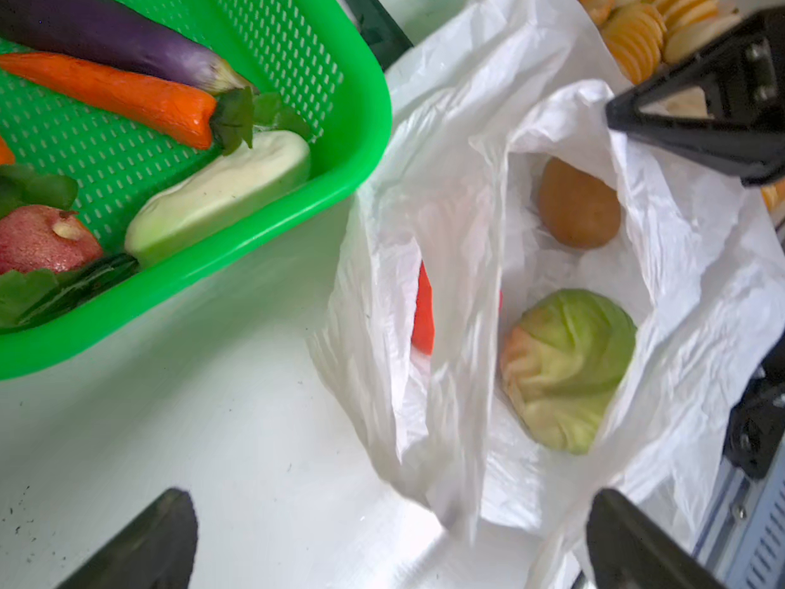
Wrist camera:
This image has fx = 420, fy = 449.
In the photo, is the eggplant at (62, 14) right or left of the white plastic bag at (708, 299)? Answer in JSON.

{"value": "left"}

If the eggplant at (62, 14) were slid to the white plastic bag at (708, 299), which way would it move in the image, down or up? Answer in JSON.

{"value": "down"}

